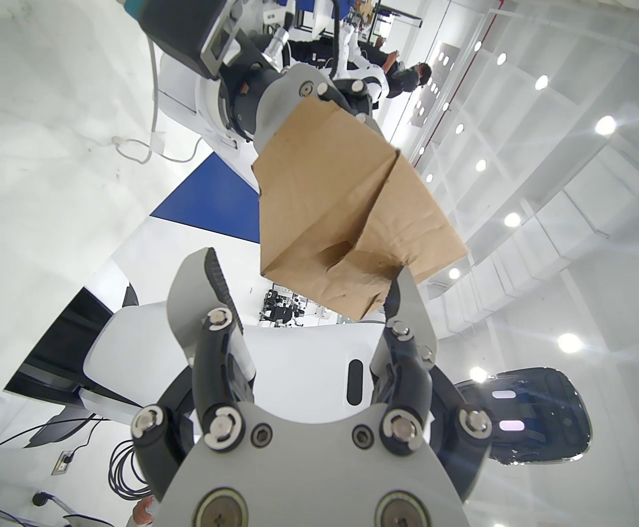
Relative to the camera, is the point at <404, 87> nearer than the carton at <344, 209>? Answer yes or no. No
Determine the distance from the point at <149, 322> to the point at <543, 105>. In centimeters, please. 644.9 centimeters or so.
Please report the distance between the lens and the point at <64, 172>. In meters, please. It's about 0.247 meters away.
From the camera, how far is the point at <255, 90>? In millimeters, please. Around 170 millimeters.
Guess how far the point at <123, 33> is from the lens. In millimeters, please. 259 millimeters.
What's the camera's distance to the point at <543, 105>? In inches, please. Roughly 153.1 inches from the viewpoint.
